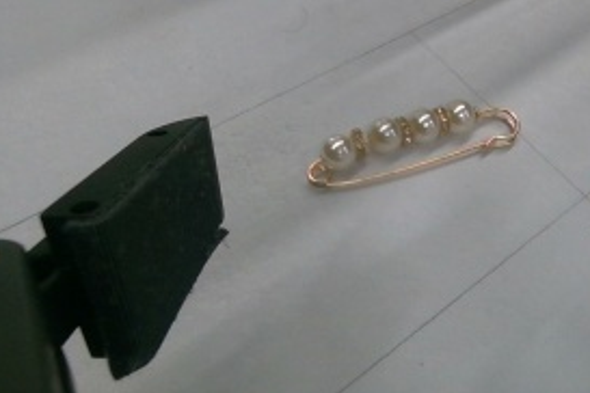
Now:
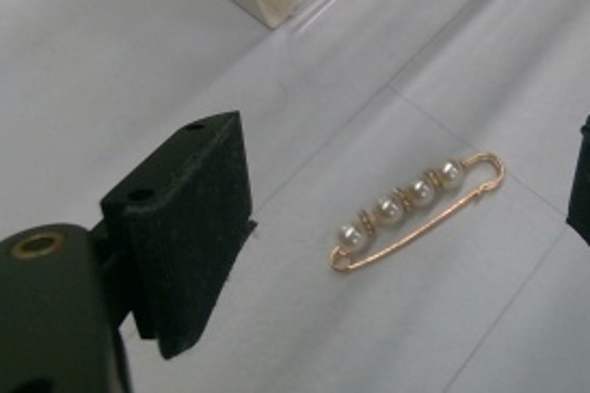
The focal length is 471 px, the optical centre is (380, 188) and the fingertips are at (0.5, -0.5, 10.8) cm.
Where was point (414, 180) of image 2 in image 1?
[420, 112]
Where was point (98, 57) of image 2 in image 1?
out of view
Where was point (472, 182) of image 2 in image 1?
[482, 135]
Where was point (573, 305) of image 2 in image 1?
[574, 283]
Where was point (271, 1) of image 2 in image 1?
out of view
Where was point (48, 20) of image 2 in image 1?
out of view
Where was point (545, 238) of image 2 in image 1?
[553, 206]
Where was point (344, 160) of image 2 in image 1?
[350, 85]
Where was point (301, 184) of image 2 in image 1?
[298, 97]
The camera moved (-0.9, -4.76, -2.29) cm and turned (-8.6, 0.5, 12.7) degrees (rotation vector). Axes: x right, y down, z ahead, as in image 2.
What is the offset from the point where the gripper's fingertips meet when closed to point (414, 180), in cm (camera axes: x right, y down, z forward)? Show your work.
In image 1: (420, 112)
Lens distortion: small
Corrected for the turn = (420, 112) rotated by (8.6, -0.5, -12.7) degrees = (391, 31)
Shift in y = 31 - 180 = -149 px
Pixels from centre = 31 - 188 = -157 px
Depth = (focal length * move down - pixels from centre * move ahead) / shift = (471 * (-4.76) - (-157) * (-2.29)) / (-149) = (-2241.96 - 359.53) / (-149) = -2601.49 / (-149) = 17.5 cm
Right of the camera = (x - centre x) * depth / focal length = (414 - 380) * 17.5 / 471 = 1.3 cm
Down from the camera = (y - centre y) * depth / focal length = (180 - 188) * 17.5 / 471 = -0.3 cm
From the fingertips = (right, down, depth) - fingertips = (1.3, -0.3, 17.5) - (0.5, -0.5, 10.8) = (0.8, 0.2, 6.7) cm
Is that point where the fingertips would close? no
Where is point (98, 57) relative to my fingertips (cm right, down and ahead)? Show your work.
In image 1: out of view, so can't triangulate
Depth ~ 21.0 cm
Right of the camera = (x - centre x) * depth / focal length = (98 - 380) * 21.0 / 471 = -12.6 cm
Down from the camera = (y - centre y) * depth / focal length = (57 - 188) * 21.0 / 471 = -5.8 cm
From the fingertips = (right, down, depth) - fingertips = (-12.6, -5.8, 21.0) - (0.5, -0.5, 10.8) = (-13.1, -5.3, 10.2) cm
Is that point where the fingertips would close? no
